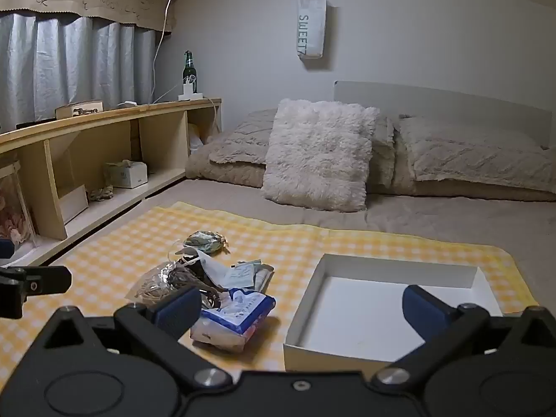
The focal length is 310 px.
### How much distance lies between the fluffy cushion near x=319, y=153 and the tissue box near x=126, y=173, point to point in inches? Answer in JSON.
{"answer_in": 26.3}

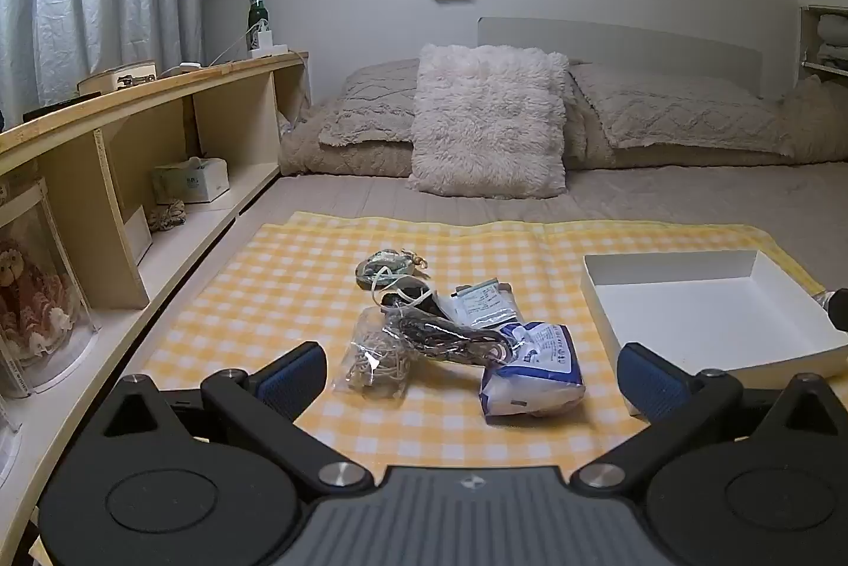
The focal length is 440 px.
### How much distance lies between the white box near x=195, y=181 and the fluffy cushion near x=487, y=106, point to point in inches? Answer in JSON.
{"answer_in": 26.2}

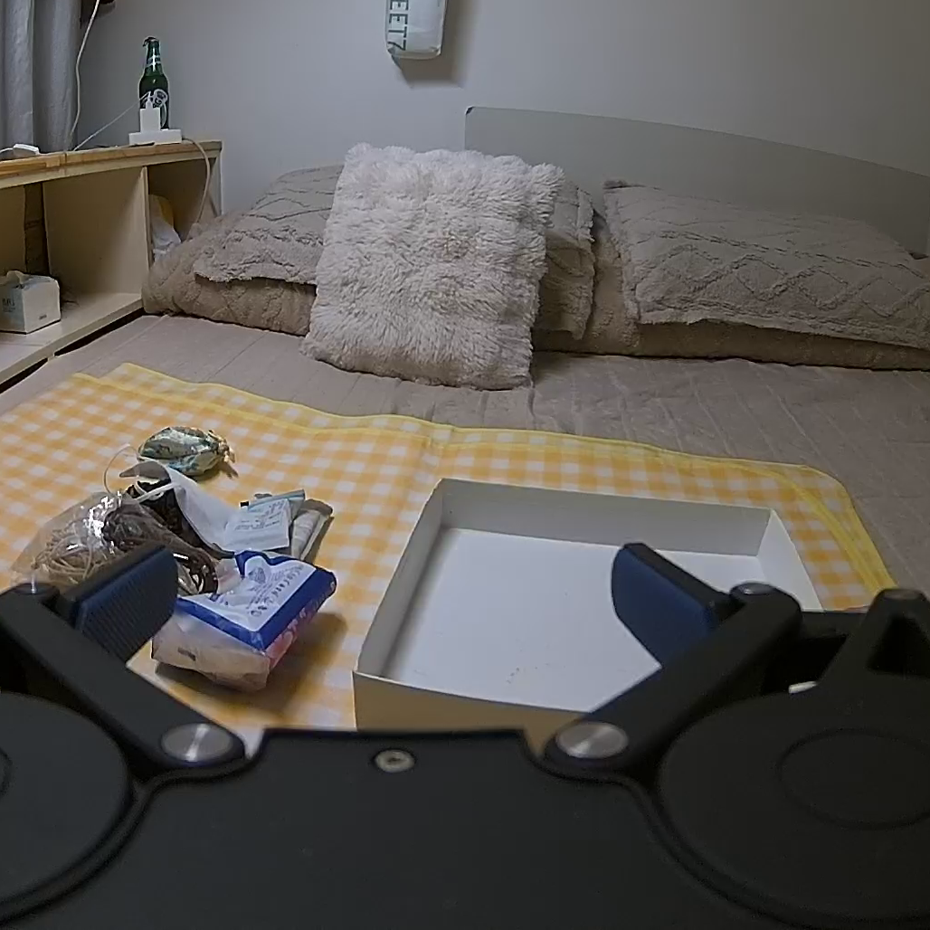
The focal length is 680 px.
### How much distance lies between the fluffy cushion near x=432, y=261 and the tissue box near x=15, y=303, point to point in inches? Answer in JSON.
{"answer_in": 26.3}

